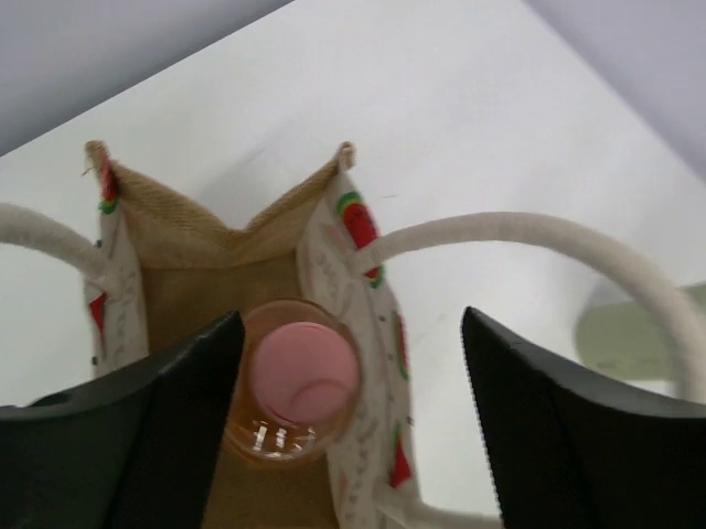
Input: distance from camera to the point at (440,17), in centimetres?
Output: roughly 47.4cm
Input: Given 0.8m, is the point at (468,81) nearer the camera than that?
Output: yes
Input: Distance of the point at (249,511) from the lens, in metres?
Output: roughly 0.281m
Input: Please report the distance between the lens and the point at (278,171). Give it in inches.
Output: roughly 14.5in
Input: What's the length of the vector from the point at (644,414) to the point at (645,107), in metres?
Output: roughly 0.584m
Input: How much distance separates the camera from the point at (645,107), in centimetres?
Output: roughly 50.8cm
